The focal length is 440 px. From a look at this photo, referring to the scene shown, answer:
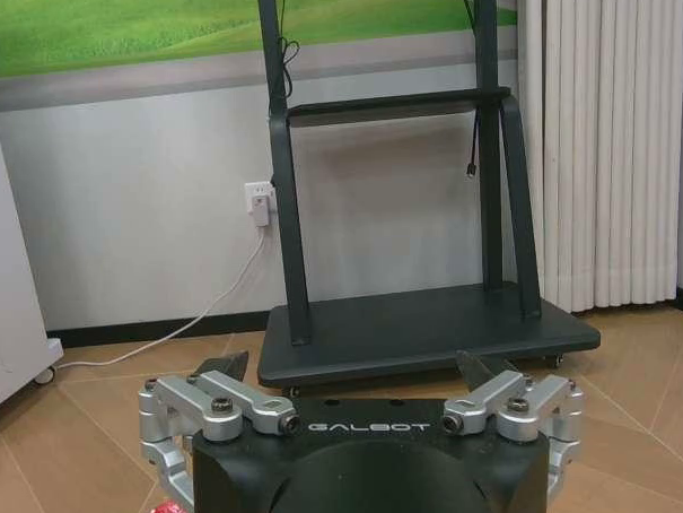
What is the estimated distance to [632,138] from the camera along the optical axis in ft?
3.613

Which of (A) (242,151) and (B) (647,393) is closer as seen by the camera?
(B) (647,393)

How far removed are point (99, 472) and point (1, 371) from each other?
35.2 cm

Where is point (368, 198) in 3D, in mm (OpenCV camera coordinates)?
(75, -164, 1251)

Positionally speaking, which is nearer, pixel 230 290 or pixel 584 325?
pixel 584 325

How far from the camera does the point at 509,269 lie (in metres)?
1.279

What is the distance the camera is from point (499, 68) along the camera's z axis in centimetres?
119.6

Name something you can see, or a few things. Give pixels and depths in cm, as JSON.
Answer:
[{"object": "black TV stand", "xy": [405, 324], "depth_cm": 102.6}]

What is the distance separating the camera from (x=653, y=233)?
1146 millimetres

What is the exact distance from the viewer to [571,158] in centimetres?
110.1

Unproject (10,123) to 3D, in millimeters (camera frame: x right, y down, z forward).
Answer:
(-891, -358, 1165)

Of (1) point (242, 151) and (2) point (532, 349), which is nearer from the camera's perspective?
(2) point (532, 349)

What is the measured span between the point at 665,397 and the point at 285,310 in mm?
846

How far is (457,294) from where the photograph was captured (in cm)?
120.0

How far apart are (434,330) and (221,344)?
60.6cm

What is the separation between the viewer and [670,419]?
75.1 cm

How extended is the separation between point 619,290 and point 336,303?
746 mm

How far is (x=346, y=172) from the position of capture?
1.234 metres
